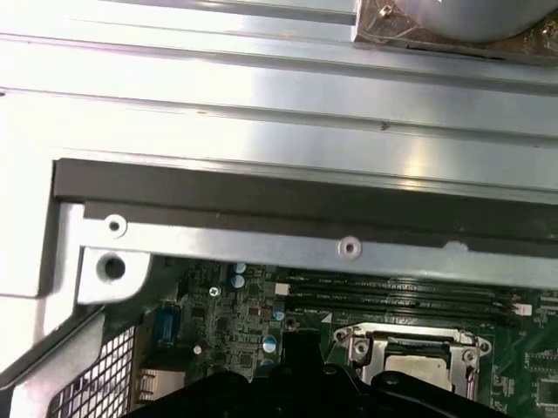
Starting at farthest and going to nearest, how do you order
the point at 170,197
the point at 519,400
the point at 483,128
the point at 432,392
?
1. the point at 483,128
2. the point at 519,400
3. the point at 432,392
4. the point at 170,197

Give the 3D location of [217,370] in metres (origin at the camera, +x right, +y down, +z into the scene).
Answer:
(-0.037, 0.098, 0.215)

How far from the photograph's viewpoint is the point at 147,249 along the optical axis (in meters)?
0.073

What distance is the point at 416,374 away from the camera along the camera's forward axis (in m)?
0.211

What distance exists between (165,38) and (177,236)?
0.754ft

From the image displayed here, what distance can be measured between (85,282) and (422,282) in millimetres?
201

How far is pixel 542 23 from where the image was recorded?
0.248 metres

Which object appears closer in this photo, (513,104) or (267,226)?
(267,226)

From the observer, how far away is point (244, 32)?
0.253 meters

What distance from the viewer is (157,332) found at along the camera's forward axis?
0.672ft

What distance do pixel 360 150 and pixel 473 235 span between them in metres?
0.187

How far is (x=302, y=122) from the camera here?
25.3 centimetres

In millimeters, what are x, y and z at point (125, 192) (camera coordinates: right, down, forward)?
(-32, -4, 73)

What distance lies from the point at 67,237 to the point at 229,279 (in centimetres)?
15.1

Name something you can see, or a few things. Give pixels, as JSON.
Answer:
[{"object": "cpu", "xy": [425, 375]}]

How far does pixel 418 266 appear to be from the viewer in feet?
0.244

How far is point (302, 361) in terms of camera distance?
0.122m

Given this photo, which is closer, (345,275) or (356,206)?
(356,206)
